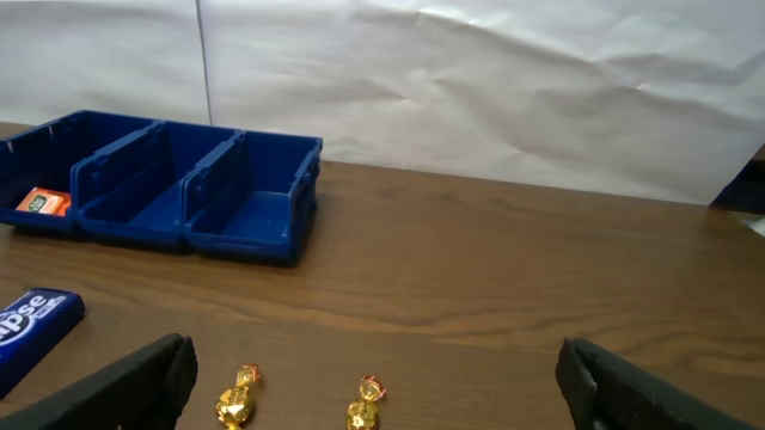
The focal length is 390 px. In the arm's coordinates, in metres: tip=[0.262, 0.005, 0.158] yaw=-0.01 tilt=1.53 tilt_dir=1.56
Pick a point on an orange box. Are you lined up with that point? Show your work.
Orange box: at (44, 202)
Going straight down, the gripper lands: below the image
Gap right in the image ≈ -0.328 m
Gap up in the image ≈ 0.265 m
Image right, in the arm's axes = (cos(yaw), sin(yaw)) = (cos(-0.01), sin(-0.01)) = (1.000, -0.010)
Image up, in the arm's axes = (-sin(yaw), cos(yaw)) = (0.010, 1.000)
Move = gap right × image right + gap up × image up = -0.328 × (1.000, -0.010) + 0.265 × (0.010, 1.000) = (-0.325, 0.268) m
Goal = tip + move = (0.262, 0.005) + (-0.325, 0.268) = (-0.063, 0.273) m
Length of the move = √((-0.325)² + 0.268²) = 0.421 m
Lined up (within 0.02 m)? 0.421 ≥ 0.02, so no
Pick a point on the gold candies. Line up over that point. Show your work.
Gold candies: at (237, 400)
Going straight down, the gripper lands: below the image
Gap right in the image ≈ -0.078 m
Gap up in the image ≈ 0.081 m
Image right, in the arm's axes = (cos(yaw), sin(yaw)) = (cos(-0.01), sin(-0.01)) = (1.000, -0.010)
Image up, in the arm's axes = (-sin(yaw), cos(yaw)) = (0.010, 1.000)
Move = gap right × image right + gap up × image up = -0.078 × (1.000, -0.010) + 0.081 × (0.010, 1.000) = (-0.077, 0.082) m
Goal = tip + move = (0.262, 0.005) + (-0.077, 0.082) = (0.185, 0.087) m
Length of the move = √((-0.077)² + 0.082²) = 0.112 m
Lined up before moving (within 0.02 m)? 0.112 ≥ 0.02, so no
